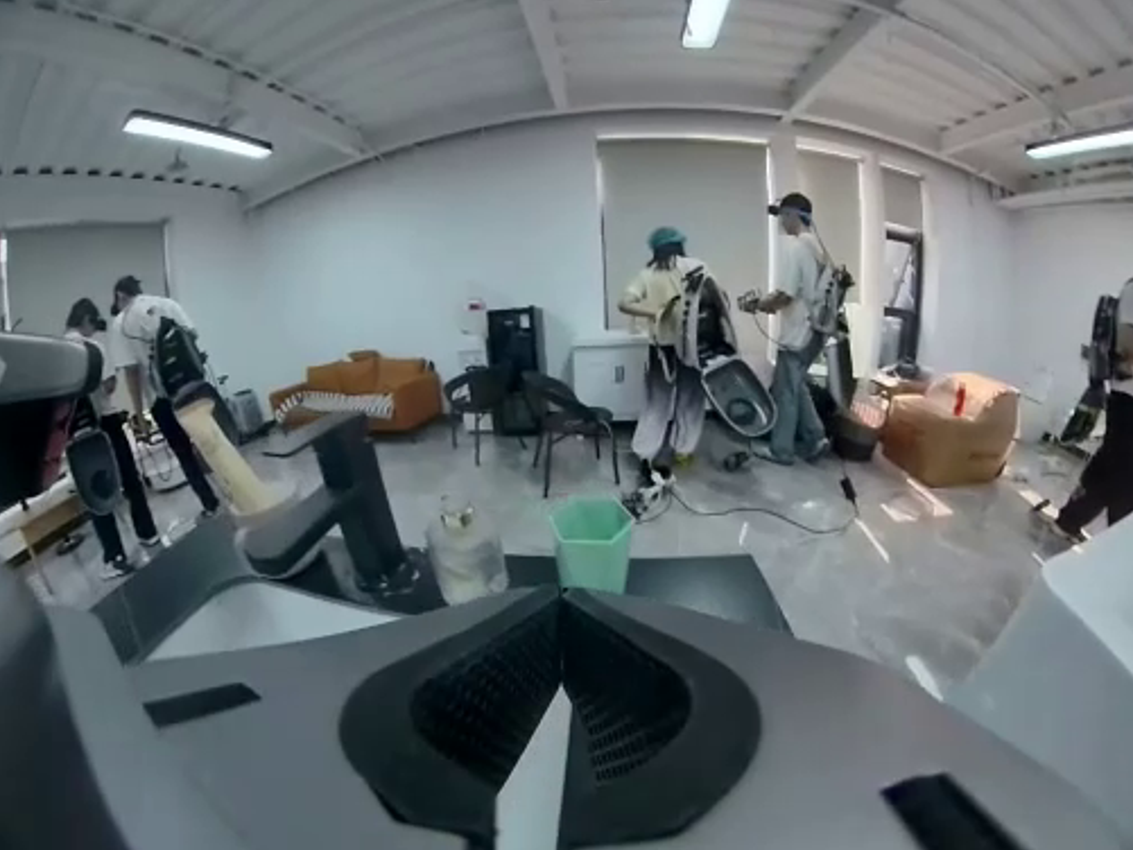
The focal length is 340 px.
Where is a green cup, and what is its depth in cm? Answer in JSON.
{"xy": [589, 543], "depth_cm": 25.8}
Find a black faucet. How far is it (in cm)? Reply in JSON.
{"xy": [365, 496], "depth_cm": 29.9}
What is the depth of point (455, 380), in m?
2.237
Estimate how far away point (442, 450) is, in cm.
259.4
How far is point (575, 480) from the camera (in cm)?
210.5
